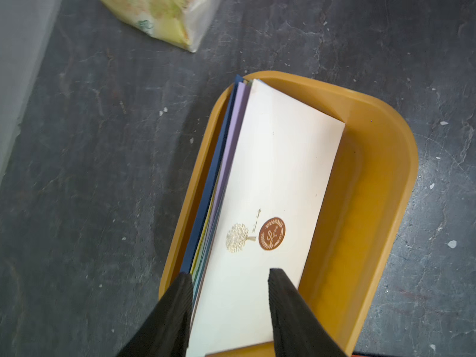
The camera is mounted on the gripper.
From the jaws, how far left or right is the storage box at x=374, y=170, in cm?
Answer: Should be 12.6 cm right.
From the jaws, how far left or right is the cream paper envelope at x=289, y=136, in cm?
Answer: Should be 5.0 cm right.
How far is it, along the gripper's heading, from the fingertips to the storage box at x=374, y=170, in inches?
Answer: 3.7 in along the approach axis.
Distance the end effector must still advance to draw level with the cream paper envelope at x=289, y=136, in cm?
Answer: 10.0 cm from the fingertips.
